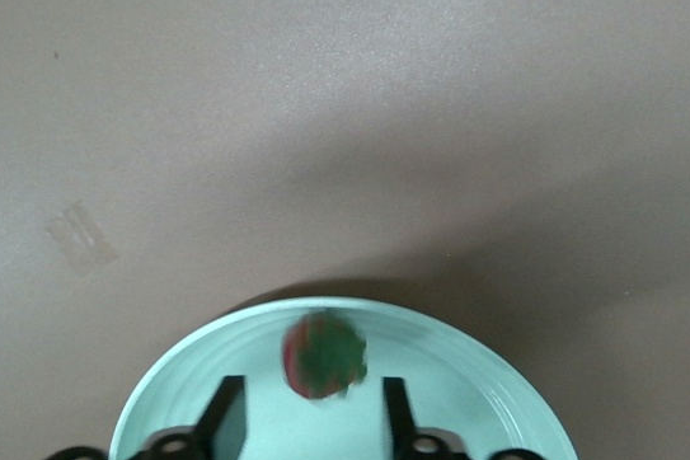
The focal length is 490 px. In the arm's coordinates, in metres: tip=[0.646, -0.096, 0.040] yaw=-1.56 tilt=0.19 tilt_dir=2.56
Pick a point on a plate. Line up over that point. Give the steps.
Plate: pixel (311, 459)
Where the gripper would land: (321, 370)
Offset right in the picture ≈ -0.010 m
Offset up in the picture ≈ -0.056 m
Picture right, in the arm's axes = (cos(yaw), sin(yaw)) = (cos(-1.56), sin(-1.56)) = (0.011, -1.000)
Picture up, in the arm's axes = (-sin(yaw), cos(yaw)) = (1.000, 0.011)
Move = offset right × picture right + offset up × picture up = -0.010 × (0.011, -1.000) + (-0.056) × (1.000, 0.011) = (-0.056, 0.009) m
Target = tip + move = (0.646, -0.096) + (-0.056, 0.009) = (0.590, -0.087) m
Distance to move = √((-0.056)² + 0.009²) = 0.057 m
Already lined up (within 0.02 m)? 0.057 ≥ 0.02, so no
